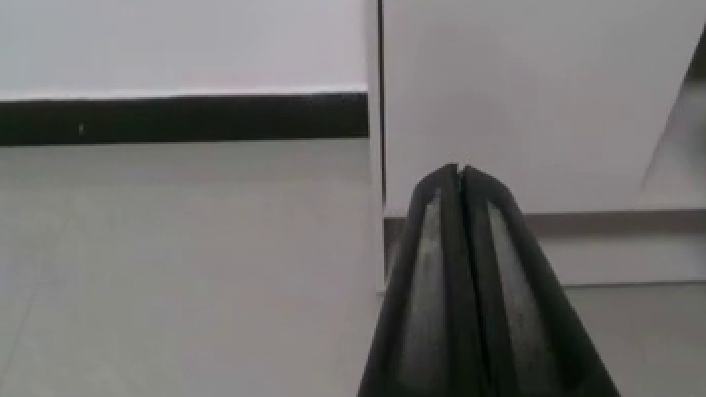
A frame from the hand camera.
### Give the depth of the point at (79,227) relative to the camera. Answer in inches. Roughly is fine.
Close to 34 in.

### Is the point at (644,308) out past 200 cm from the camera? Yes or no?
no

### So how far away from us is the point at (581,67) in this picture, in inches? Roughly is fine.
That's 21 in.

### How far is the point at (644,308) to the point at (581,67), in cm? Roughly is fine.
Just about 37 cm.

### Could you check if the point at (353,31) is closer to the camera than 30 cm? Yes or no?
no

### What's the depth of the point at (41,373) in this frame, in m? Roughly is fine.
About 0.74 m from the camera.

